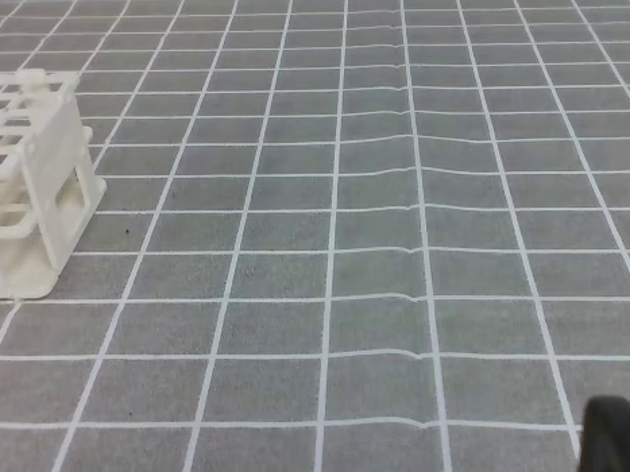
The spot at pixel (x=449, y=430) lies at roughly 0.30 m from the camera.
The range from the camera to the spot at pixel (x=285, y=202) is 0.45 m.
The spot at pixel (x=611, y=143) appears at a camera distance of 0.49 m.
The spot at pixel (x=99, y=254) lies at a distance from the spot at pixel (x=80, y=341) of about 0.07 m.
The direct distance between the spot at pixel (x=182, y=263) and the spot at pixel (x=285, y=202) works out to 0.07 m.
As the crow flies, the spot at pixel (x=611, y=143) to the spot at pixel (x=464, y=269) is 0.16 m.
